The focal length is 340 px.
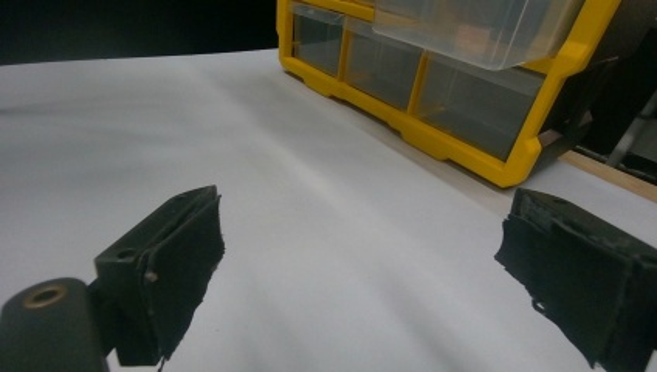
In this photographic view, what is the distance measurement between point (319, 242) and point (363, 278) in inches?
1.59

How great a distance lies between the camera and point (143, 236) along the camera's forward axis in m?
0.071

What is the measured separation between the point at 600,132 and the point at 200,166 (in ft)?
5.304

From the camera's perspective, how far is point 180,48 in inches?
22.51

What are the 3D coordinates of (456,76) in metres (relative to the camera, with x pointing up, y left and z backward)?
(0.103, -0.122, -0.319)

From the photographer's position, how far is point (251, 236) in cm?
23.5

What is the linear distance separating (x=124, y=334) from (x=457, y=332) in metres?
0.175

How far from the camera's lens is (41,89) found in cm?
39.8

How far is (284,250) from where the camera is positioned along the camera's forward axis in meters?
0.227

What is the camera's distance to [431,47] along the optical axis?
23.8 centimetres

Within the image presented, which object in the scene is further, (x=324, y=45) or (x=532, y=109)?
(x=324, y=45)

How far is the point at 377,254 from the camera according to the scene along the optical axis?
0.762ft

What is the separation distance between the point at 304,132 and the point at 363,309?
0.741 feet

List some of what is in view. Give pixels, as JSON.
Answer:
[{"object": "clear drawer", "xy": [473, 27]}]

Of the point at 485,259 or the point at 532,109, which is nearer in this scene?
the point at 485,259

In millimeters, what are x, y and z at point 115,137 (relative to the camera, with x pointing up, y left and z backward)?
(47, 207, -326)

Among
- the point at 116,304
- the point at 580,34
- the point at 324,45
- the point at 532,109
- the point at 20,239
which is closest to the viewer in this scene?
the point at 116,304

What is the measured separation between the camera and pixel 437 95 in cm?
34.3
